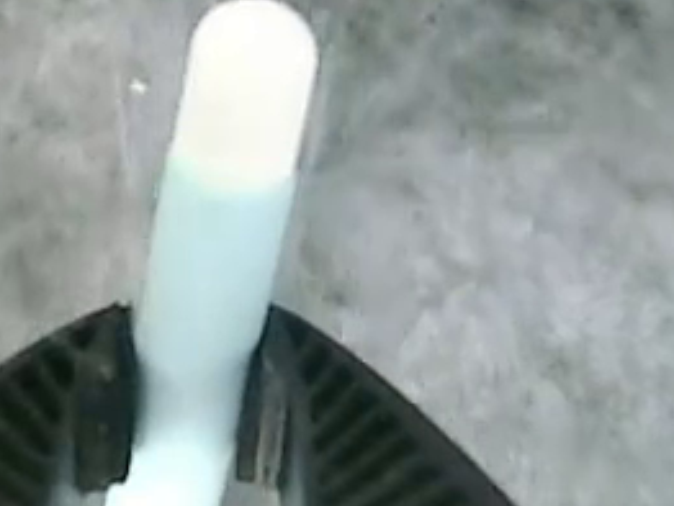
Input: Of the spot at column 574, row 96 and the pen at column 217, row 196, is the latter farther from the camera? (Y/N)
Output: N
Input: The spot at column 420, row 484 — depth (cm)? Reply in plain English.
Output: The depth is 10.7 cm.
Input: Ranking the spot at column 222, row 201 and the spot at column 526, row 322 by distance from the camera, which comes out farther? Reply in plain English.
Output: The spot at column 526, row 322, by depth.
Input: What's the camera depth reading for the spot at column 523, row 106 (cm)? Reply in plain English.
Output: Around 15.6 cm.
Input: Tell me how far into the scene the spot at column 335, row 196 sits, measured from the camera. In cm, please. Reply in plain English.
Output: The spot at column 335, row 196 sits about 16.1 cm away.
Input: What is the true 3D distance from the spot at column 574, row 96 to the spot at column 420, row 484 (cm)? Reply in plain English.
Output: That's roughly 6.8 cm.
